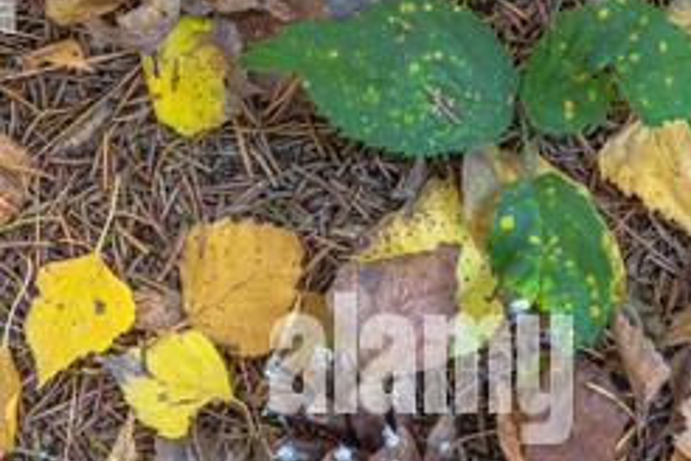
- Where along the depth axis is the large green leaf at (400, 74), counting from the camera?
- 52.0 cm
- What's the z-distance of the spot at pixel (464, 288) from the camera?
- 53.0 cm
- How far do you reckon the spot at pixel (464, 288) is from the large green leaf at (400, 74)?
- 5.7 cm
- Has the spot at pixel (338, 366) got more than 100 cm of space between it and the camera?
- nope
